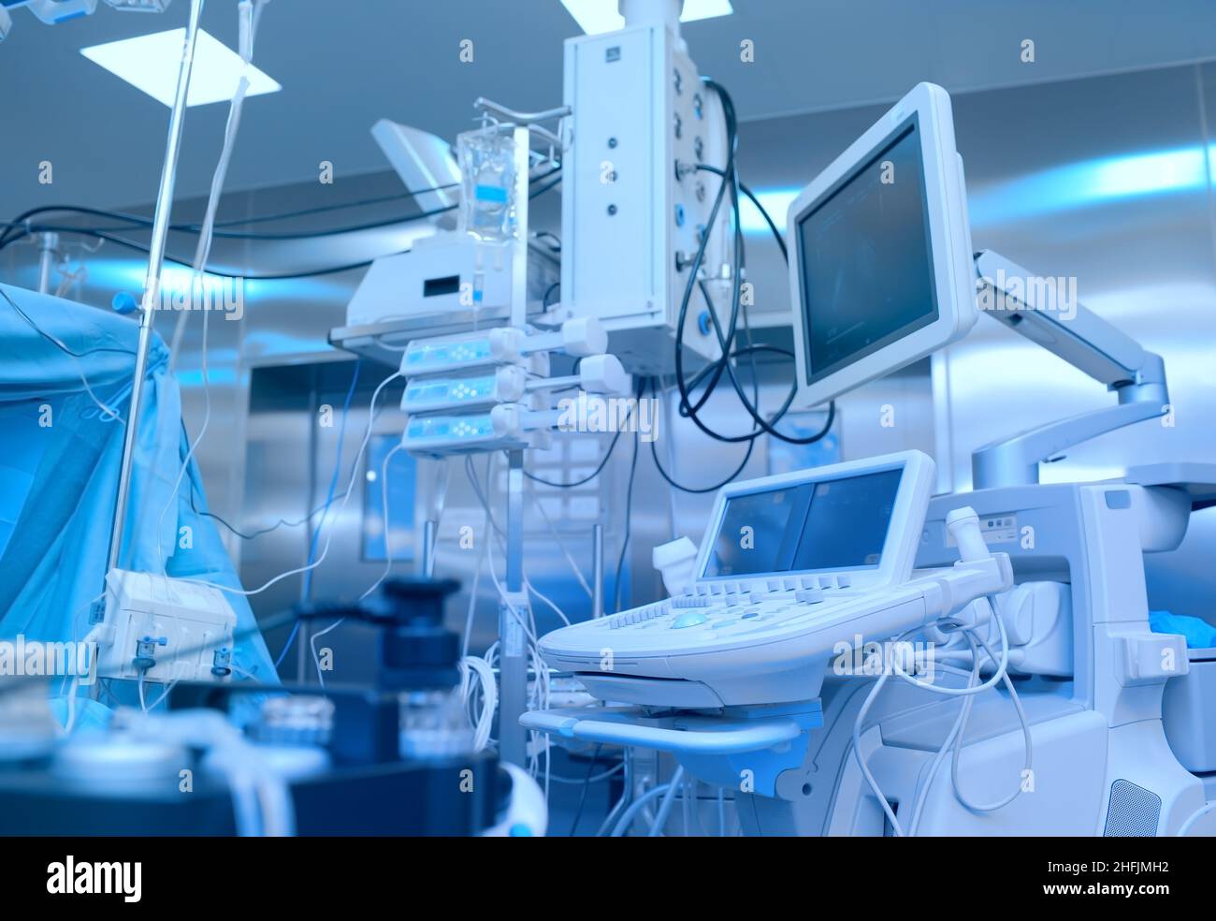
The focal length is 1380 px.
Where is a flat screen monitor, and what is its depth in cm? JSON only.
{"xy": [882, 252], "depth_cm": 167.1}
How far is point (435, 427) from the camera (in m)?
1.880
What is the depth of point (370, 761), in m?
0.936
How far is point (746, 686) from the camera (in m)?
1.307
